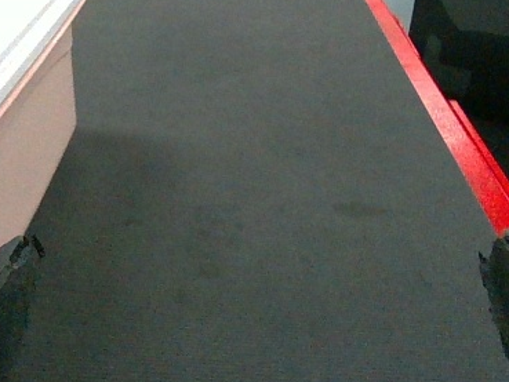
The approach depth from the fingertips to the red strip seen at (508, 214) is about 26 centimeters.
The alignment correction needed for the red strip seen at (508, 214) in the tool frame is 22 centimeters to the right and 20 centimeters down.
